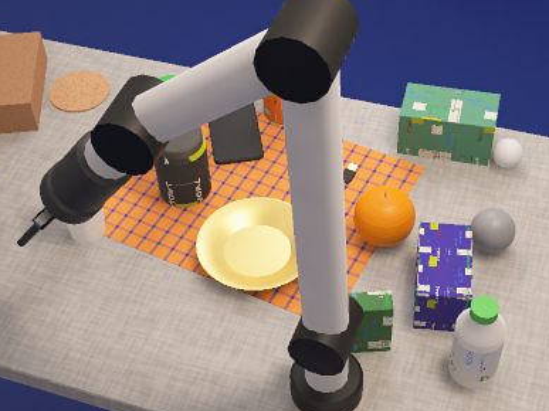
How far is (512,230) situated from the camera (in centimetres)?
124.4

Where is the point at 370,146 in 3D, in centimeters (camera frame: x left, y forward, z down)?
(-13.6, 141.4, -8.3)

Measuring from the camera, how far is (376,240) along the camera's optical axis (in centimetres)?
125.3

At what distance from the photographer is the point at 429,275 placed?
116.7 centimetres

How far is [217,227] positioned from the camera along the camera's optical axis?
130.5cm

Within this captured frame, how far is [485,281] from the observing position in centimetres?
124.5

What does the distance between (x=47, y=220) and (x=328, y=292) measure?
0.301m

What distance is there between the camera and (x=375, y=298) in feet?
3.707

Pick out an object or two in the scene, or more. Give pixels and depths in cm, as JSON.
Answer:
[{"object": "phone", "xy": [236, 136], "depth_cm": 142.8}, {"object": "coaster", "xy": [80, 91], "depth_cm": 151.7}]

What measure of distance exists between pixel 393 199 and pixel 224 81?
486 mm

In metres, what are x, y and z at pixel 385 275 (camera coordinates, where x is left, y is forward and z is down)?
(-0.140, 1.257, 0.089)

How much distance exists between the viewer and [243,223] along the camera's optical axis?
51.87 inches

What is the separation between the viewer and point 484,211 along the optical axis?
125.3 centimetres
